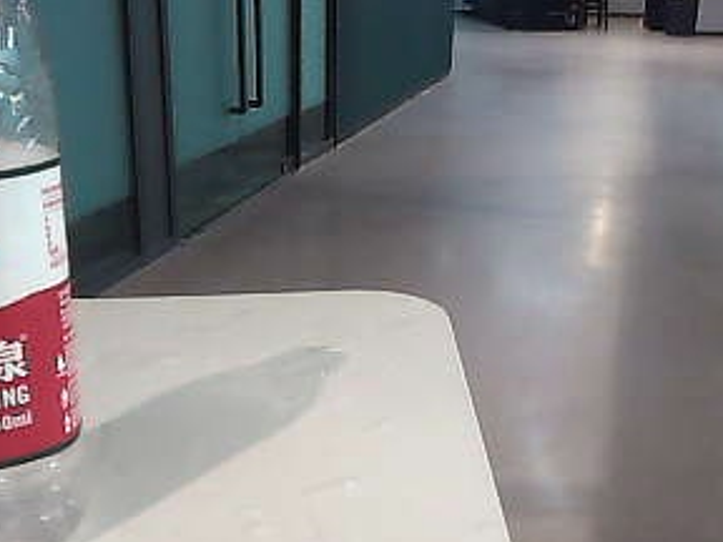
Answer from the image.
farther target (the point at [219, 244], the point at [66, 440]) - The point at [219, 244].
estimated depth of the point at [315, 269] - 362.2 cm.
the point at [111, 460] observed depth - 44.0 cm.
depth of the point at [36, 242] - 34.2 cm.
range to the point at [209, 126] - 422.5 cm.
